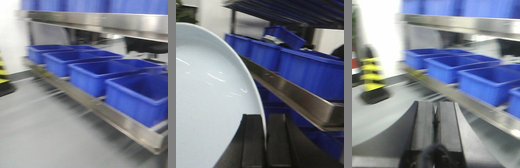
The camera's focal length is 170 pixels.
Q1. What is the depth value of the spot at pixel column 301, row 58?
A1. 79.6 cm

Q2. From the viewpoint of this shot, is the plate at pixel column 198, row 98 under 10 cm away?
A2. no

Q3. Tell me how far into the scene the spot at pixel column 292, row 54 sits, measured from the camera.
A3. 86.6 cm

Q4. What's nearer the camera in this picture, the spot at pixel column 247, row 142 or the spot at pixel column 308, row 86?
A4. the spot at pixel column 247, row 142

Q5. Which one is more in the foreground, the spot at pixel column 302, row 102 or the spot at pixel column 314, row 162?
A5. the spot at pixel column 314, row 162

Q6. What's the distance from my viewpoint to the spot at pixel column 334, row 122?
A6. 65.2 cm

Q7. How far is the spot at pixel column 334, row 122 from the plate at pixel column 198, row 98?
A7. 60.1 cm

Q8. Q: distance between the spot at pixel column 314, row 162 and the spot at pixel column 292, row 54?
A8. 83.1 cm

